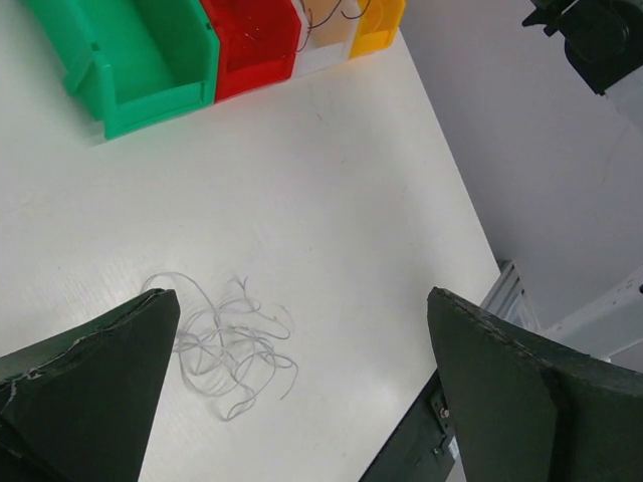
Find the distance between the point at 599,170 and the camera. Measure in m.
~0.706 m
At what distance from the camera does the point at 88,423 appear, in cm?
~8.8 cm
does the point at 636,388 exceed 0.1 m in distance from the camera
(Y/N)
N
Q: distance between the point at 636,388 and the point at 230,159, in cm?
~44.3 cm
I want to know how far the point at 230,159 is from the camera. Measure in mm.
~470 mm
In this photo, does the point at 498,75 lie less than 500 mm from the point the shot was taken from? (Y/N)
N
